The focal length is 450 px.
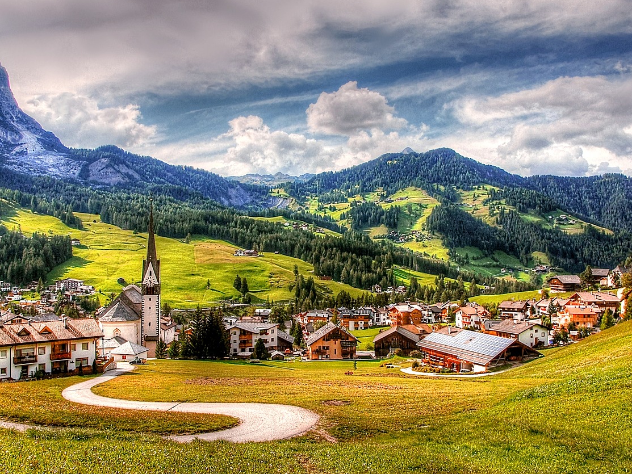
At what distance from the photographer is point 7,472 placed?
45.3 feet

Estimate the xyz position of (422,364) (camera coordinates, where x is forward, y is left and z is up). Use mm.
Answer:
(62759, -14917, -17761)

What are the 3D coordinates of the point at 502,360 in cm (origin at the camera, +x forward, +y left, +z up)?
(5605, -2339, -1543)

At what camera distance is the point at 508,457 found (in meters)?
16.7

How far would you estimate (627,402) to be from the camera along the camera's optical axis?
2103 cm

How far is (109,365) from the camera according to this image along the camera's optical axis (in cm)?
4849

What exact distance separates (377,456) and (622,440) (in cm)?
927

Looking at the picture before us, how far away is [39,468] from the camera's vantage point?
14375 millimetres

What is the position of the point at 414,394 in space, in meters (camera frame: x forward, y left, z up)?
(31.91, -6.98, -11.20)

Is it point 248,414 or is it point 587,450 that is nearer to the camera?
point 587,450

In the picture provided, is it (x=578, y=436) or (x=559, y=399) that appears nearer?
(x=578, y=436)

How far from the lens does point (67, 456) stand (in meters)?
15.5

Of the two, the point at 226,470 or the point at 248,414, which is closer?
the point at 226,470

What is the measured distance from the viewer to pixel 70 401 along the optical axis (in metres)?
27.6

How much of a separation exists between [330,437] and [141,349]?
1630 inches

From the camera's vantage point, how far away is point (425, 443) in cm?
1942

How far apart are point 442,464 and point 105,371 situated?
3875 cm

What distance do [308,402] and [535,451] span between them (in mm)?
14285

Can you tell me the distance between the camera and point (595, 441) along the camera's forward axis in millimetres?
17137

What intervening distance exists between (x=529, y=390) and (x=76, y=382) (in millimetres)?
33759

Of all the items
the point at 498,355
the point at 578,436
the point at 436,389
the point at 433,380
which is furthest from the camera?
the point at 498,355

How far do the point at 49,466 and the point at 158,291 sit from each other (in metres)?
58.5

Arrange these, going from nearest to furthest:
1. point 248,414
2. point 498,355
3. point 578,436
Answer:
point 578,436, point 248,414, point 498,355
